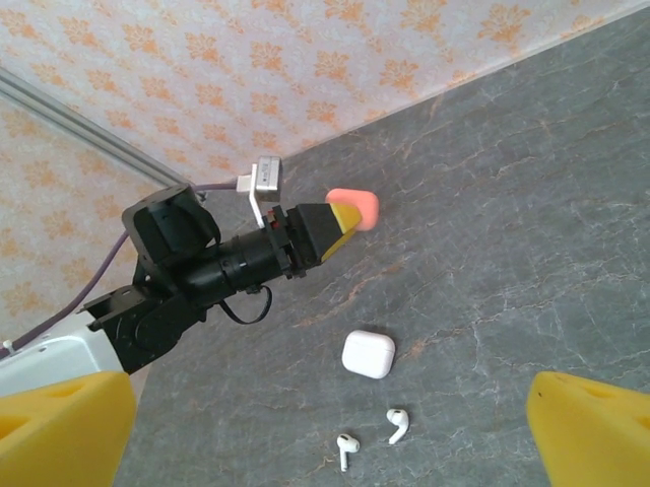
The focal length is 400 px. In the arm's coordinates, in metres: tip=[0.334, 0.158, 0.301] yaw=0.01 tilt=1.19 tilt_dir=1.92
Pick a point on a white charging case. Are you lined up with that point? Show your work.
White charging case: pixel (369, 352)
Going straight down, the gripper lands at: (594, 470)
Error right in the image ~ -0.165 m
Error up in the image ~ 0.115 m
Image right, in the arm's axes = (cos(yaw), sin(yaw)) = (cos(0.01), sin(0.01)) = (1.000, 0.010)
Image up, in the arm's axes = (-sin(yaw), cos(yaw)) = (-0.010, 1.000)
Move = error right * image right + error up * image up = -0.165 * (1.000, 0.010) + 0.115 * (-0.010, 1.000) = (-0.166, 0.113) m
Goal = tip + move = (0.334, 0.158) + (-0.166, 0.113) = (0.168, 0.271) m
Distance to move = sqrt((-0.166)**2 + 0.113**2) = 0.201 m
Lined up (within 0.02 m)? 0.201 >= 0.02, so no
